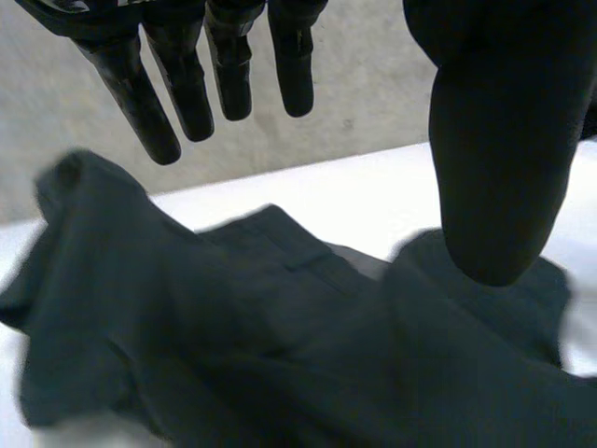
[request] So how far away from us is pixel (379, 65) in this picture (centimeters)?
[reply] 76.5cm
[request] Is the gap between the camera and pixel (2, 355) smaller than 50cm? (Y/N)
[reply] Y
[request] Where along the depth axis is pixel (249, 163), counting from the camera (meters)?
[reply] 0.759m
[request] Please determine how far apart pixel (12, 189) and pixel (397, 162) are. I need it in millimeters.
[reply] 719mm
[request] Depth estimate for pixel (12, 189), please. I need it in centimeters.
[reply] 64.4cm
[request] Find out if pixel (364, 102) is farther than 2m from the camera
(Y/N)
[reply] N
